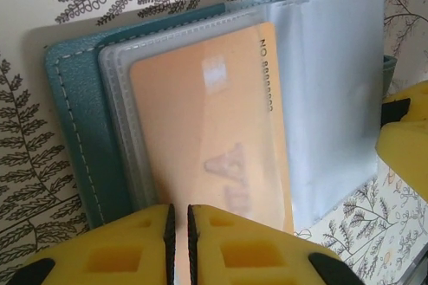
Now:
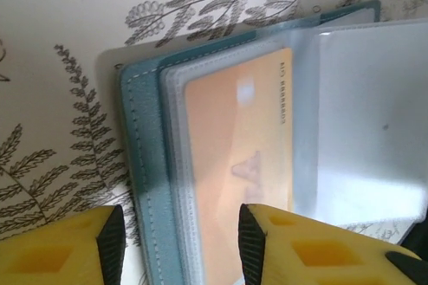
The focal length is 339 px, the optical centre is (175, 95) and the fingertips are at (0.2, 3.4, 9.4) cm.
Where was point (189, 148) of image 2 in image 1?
[142, 140]
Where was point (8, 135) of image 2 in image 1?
out of view
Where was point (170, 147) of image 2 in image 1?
[119, 140]
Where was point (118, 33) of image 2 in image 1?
[45, 8]
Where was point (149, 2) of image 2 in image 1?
out of view
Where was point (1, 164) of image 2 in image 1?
out of view
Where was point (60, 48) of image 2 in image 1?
out of view
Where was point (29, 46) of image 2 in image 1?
out of view
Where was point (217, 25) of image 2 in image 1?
out of view
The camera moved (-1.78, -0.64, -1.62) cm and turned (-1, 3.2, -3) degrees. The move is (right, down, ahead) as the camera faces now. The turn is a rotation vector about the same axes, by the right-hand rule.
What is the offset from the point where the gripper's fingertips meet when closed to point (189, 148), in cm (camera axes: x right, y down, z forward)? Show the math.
Same point in image 1: (142, 140)
Lens distortion: small
With the camera's turn undone = (142, 140) rotated by (1, -3.2, 3) degrees = (121, 132)
Parallax in x = 121 - 189 = -68 px
Pixels from centre = 121 - 175 = -54 px
Depth = (focal length * move right - pixels from centre * move ahead) / parallax = (339 * (-1.78) - (-54) * (-1.62)) / (-68) = (-603.42 - 87.48) / (-68) = -690.9 / (-68) = 10.2 cm
Right of the camera = (x - centre x) * depth / focal length = (189 - 175) * 10.2 / 339 = 0.4 cm
Down from the camera = (y - centre y) * depth / focal length = (148 - 95) * 10.2 / 339 = 1.6 cm
Offset = (right, down, depth) - fingertips = (0.4, 1.6, 10.2) - (0.2, 3.4, 9.4) = (0.2, -1.8, 0.8) cm
Is that point where the fingertips would close? maybe
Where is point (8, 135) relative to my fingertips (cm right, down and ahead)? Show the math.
Same point in image 1: out of view, so can't triangulate
Depth by eye ~ 7.9 cm
Right of the camera = (x - centre x) * depth / focal length = (8 - 175) * 7.9 / 339 = -3.9 cm
Down from the camera = (y - centre y) * depth / focal length = (135 - 95) * 7.9 / 339 = 0.9 cm
Offset = (right, down, depth) - fingertips = (-3.9, 0.9, 7.9) - (0.2, 3.4, 9.4) = (-4.1, -2.5, -1.5) cm
Is that point where the fingertips would close? no
